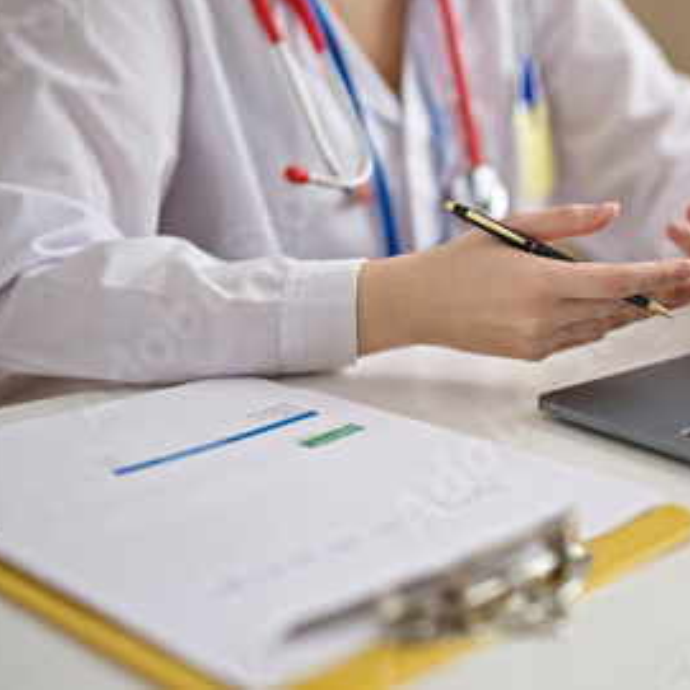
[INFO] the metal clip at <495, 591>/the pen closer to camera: metal clip
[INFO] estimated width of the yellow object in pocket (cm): 2.7
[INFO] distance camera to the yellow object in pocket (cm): 125.4
